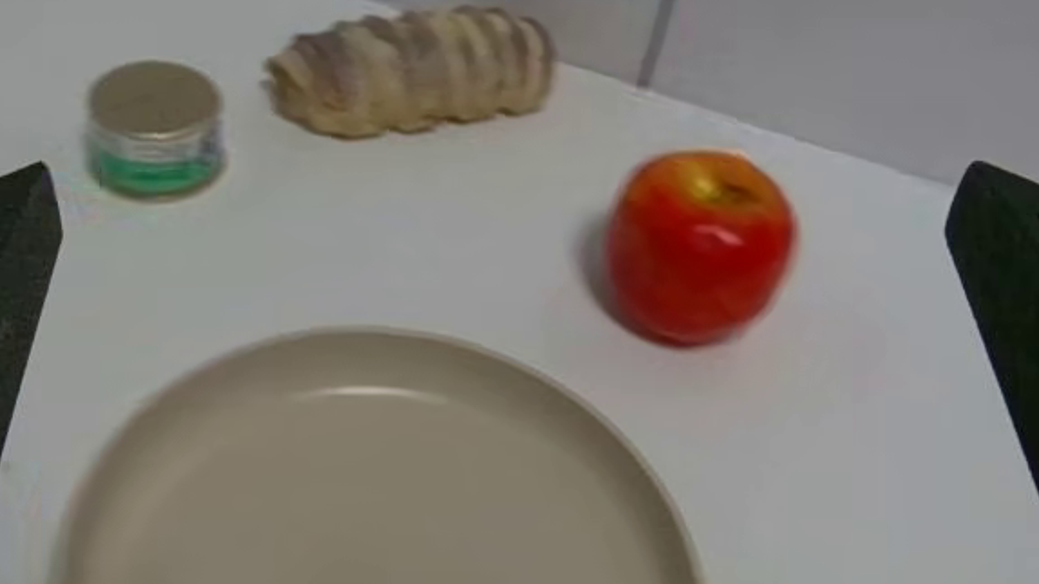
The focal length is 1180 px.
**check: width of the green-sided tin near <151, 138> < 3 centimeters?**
No

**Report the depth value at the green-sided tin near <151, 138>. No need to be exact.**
The camera is 21 inches from the green-sided tin near <151, 138>.

